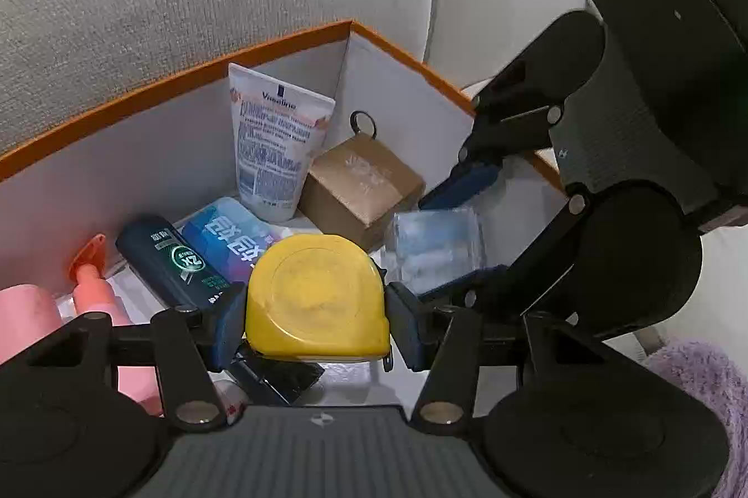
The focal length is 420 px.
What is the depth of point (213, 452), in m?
0.052
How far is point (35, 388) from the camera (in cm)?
5.8
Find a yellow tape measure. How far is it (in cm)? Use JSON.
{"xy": [319, 294], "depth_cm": 12.9}
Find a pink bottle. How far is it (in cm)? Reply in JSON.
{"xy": [19, 322], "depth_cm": 14.9}
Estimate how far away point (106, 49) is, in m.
0.193
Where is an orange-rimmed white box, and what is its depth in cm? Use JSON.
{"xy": [108, 105], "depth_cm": 17.4}
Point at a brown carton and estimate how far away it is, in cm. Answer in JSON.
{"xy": [358, 188], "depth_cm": 24.6}
